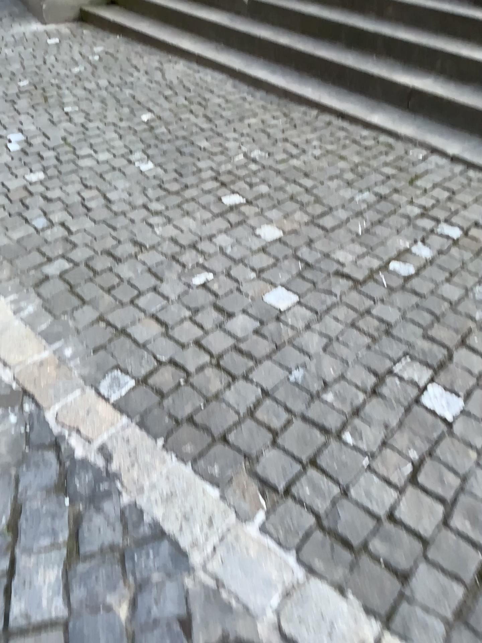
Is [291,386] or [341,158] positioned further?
[341,158]

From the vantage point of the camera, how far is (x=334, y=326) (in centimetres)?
188

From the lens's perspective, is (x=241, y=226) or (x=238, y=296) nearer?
(x=238, y=296)

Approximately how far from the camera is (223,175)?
2.80m

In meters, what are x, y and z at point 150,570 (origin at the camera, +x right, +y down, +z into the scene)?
(-0.21, 0.60, 1.24)

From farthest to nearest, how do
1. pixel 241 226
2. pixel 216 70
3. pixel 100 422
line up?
pixel 216 70
pixel 241 226
pixel 100 422

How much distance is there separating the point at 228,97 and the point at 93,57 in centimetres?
156

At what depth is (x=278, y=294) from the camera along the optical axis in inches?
79.4

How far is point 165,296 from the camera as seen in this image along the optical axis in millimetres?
2021

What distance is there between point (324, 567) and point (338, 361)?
0.68 m

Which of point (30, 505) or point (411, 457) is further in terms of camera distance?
point (411, 457)

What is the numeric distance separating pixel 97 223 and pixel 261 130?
1350mm

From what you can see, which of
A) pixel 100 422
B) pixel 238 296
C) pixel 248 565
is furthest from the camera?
pixel 238 296

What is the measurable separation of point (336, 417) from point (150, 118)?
102 inches

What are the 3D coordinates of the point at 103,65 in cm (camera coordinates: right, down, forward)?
(-113, -205, 438)

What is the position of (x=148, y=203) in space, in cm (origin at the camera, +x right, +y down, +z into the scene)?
(-44, -54, 257)

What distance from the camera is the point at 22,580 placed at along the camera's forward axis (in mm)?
1210

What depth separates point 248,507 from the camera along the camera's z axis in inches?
53.3

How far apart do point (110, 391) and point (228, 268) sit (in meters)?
0.74

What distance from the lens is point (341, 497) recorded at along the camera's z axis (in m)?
1.38

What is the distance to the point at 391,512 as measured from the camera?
135 centimetres

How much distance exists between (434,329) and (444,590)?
0.91 m

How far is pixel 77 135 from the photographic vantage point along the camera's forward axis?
3230 mm
